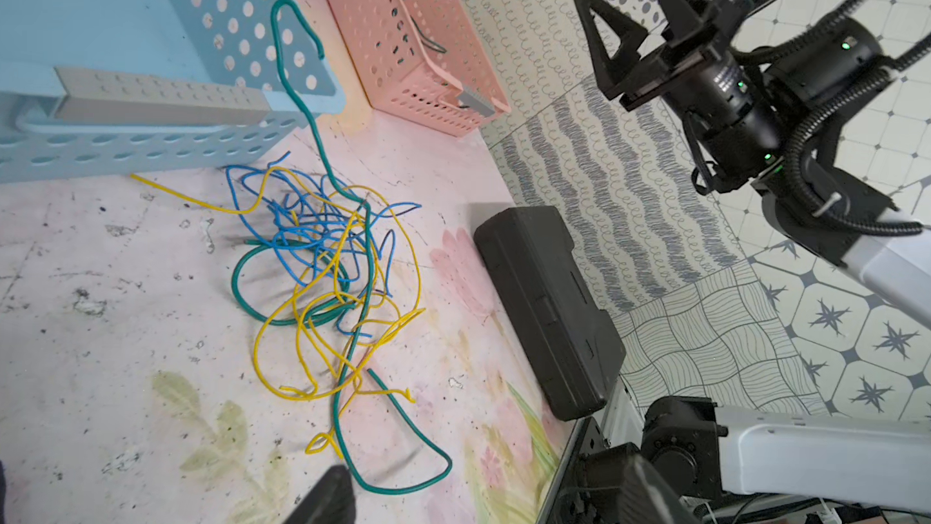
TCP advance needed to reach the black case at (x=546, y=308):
334 millimeters
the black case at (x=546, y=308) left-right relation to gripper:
right
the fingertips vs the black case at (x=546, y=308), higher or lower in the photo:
lower
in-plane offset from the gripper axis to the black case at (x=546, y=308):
right 64 millimeters, then down 190 millimeters
